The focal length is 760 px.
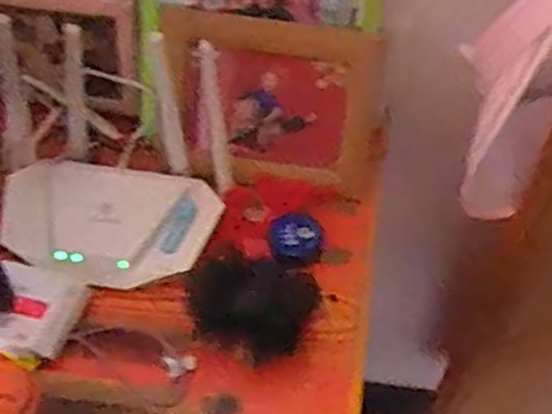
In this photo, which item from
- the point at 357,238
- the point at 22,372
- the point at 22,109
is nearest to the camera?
the point at 22,372

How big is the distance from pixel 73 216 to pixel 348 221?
26.0 cm

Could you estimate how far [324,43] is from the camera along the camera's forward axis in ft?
2.384

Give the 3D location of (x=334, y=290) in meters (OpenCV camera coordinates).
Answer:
(0.054, 0.077, 0.705)

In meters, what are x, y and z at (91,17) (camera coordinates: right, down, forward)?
(-0.185, -0.190, 0.778)

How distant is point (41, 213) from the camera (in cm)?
72.8

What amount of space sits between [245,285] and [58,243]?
17.5 cm

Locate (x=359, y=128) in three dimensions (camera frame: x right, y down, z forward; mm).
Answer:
(83, -78, 762)

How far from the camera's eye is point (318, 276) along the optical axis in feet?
2.328

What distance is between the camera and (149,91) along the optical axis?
0.786 metres

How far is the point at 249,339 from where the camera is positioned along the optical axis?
26.70 inches

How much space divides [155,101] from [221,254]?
18.2cm

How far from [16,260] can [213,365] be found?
0.667 feet

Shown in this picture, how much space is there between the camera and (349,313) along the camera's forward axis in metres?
0.696

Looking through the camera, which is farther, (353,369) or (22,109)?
(22,109)

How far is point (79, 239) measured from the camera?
0.712 meters

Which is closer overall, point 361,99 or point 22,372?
point 22,372

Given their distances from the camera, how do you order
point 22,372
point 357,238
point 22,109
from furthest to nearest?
point 22,109
point 357,238
point 22,372

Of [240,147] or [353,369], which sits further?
[240,147]

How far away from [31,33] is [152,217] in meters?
0.237

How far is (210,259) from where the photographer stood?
0.716 m

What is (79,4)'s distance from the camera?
762mm

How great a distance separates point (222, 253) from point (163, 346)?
0.341 feet
